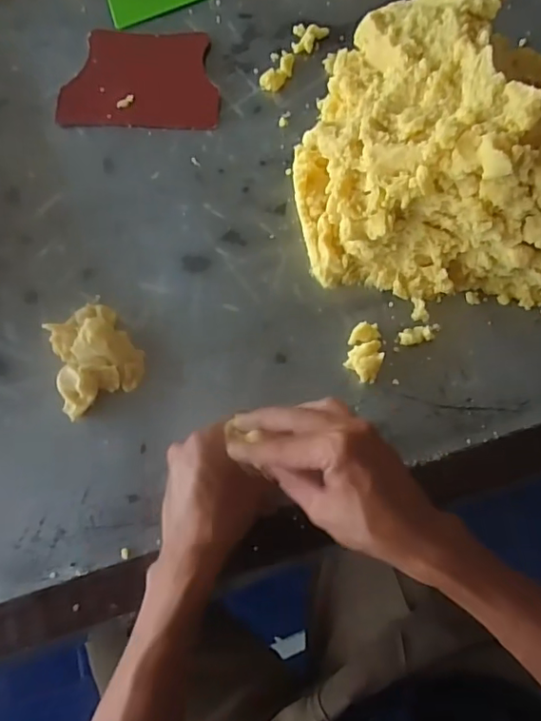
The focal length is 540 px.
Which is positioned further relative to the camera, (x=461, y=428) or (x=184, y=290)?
(x=184, y=290)

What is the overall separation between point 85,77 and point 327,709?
2.210 ft

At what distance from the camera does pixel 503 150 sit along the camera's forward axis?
0.364 metres

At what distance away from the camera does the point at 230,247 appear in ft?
1.728

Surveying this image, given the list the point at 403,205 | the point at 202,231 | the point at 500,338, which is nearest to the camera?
the point at 403,205

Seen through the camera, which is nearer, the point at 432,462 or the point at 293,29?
the point at 432,462

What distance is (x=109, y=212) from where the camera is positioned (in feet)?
1.804

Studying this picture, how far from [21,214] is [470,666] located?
1.961ft

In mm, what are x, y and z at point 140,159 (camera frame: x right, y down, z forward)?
(-134, -209, 571)

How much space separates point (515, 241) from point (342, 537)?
27.5 centimetres

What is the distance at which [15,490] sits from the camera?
1.502 feet

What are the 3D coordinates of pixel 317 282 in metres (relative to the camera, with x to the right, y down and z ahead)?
(0.046, -0.074, 0.511)

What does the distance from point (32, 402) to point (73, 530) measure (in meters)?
0.121

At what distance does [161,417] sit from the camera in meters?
0.472

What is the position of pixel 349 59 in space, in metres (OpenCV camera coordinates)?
(0.073, -0.276, 0.490)

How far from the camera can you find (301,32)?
24.28 inches

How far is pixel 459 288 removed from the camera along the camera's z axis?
0.496 metres

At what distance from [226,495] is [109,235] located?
0.298 metres

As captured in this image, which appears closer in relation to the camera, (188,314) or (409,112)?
(409,112)

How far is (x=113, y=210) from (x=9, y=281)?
0.394 feet

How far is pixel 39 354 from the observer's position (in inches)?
19.82

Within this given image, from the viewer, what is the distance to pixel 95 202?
0.557 meters

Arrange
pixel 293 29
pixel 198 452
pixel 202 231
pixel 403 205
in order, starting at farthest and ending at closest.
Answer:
1. pixel 293 29
2. pixel 202 231
3. pixel 403 205
4. pixel 198 452
